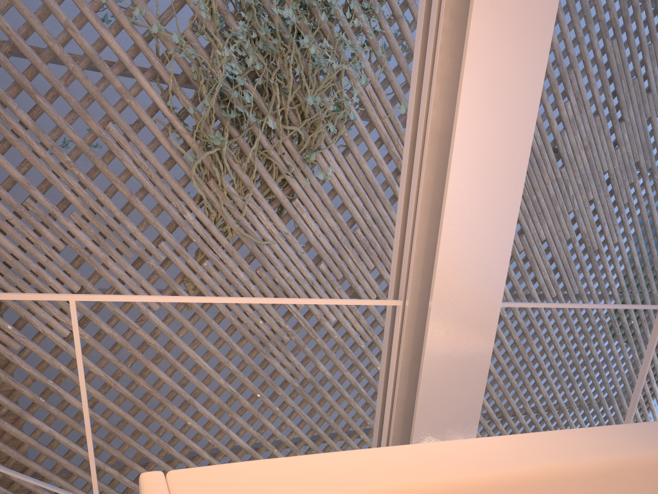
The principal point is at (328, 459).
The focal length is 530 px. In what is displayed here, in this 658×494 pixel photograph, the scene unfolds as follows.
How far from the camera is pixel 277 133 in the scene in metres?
2.15

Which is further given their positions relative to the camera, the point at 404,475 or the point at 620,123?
the point at 620,123

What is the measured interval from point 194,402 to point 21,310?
29.7 inches

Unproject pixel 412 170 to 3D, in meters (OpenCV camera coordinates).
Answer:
(0.15, -0.52, 0.95)

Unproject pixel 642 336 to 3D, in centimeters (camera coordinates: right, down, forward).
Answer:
(234, -92, 396)

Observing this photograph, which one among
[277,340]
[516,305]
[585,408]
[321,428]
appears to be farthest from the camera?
[321,428]

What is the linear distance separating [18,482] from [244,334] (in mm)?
1138

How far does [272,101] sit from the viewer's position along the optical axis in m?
2.07

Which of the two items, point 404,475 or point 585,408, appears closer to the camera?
point 404,475

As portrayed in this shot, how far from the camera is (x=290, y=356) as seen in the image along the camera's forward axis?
2.55 meters

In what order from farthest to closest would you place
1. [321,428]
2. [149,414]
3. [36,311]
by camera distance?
[321,428], [149,414], [36,311]

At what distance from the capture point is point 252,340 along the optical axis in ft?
7.99

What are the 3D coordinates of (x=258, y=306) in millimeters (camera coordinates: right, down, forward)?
(-318, -691, 2386)

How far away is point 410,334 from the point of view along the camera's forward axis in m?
1.01

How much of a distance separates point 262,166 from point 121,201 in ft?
4.90

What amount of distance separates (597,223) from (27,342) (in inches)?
128

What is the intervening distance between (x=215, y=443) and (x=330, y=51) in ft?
5.40

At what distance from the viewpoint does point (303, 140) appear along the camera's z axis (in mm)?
2176

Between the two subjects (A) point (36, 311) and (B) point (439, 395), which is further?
(A) point (36, 311)

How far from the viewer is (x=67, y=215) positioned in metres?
3.15

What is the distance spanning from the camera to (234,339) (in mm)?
3814

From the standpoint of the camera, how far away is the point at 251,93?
2051 millimetres

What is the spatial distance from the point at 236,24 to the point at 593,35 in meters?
1.91
